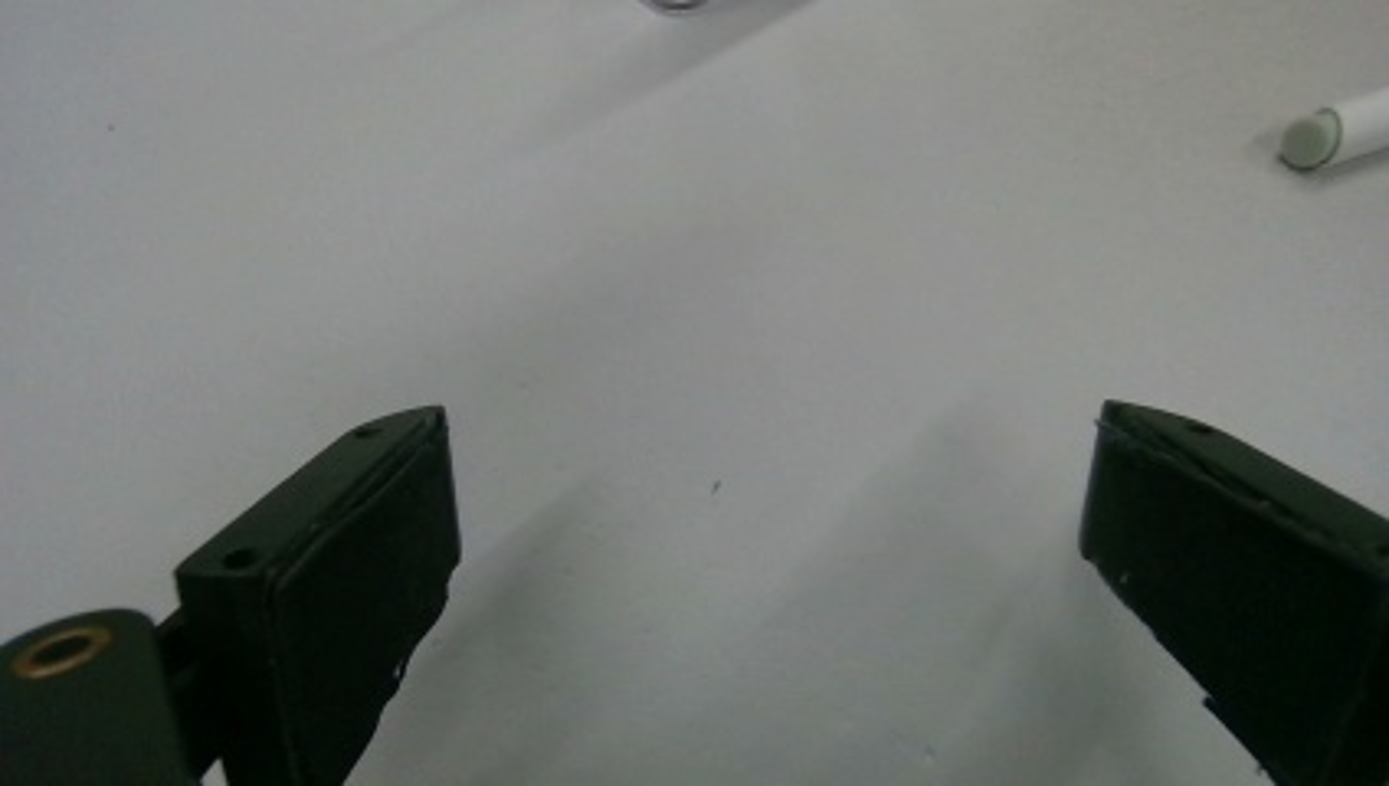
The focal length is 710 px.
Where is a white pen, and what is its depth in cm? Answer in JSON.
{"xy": [1338, 135], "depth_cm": 14.7}
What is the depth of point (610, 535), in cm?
11.6
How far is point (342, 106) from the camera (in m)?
0.176
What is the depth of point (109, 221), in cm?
15.8
